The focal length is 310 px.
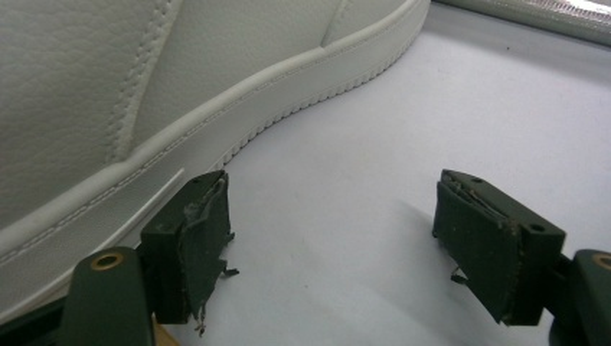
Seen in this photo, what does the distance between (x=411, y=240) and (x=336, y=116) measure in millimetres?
65

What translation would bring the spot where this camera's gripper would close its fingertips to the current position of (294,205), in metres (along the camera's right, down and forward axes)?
(-0.013, 0.005, 0.002)

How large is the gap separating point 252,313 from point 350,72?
10.9 centimetres

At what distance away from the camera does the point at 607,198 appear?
0.372 ft

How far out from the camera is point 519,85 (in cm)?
15.5

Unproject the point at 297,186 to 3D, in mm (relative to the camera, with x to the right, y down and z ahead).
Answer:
(-3, 5, 119)

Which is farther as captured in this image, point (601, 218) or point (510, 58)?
point (510, 58)

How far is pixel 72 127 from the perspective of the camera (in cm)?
7.0

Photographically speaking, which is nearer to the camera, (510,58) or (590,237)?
(590,237)

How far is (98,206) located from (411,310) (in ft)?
0.305

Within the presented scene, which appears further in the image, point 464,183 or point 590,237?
point 590,237

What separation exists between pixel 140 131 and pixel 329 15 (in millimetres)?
79

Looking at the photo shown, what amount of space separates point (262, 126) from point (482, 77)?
116mm

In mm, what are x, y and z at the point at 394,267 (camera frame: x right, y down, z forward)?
(28, 30, 99)

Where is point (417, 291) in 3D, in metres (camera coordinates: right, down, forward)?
(0.034, 0.036, 0.094)

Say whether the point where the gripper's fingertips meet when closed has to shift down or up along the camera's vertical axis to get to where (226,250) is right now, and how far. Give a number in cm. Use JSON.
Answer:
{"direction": "down", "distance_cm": 1.9}

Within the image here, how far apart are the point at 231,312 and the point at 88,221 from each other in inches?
1.85

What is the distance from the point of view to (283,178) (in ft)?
0.401

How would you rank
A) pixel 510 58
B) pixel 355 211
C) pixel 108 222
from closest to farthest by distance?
pixel 108 222, pixel 355 211, pixel 510 58

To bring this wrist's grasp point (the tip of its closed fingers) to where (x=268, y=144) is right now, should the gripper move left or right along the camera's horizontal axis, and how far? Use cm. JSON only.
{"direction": "left", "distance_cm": 2.4}

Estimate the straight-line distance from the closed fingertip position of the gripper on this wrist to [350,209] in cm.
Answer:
1.0

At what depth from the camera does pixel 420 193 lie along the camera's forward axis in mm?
116

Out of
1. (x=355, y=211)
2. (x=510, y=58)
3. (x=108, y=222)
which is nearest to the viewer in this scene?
(x=108, y=222)

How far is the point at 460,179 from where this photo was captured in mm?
84

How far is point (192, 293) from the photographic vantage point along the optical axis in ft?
0.208

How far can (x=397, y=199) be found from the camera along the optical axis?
0.377ft

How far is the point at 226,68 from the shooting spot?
0.326ft
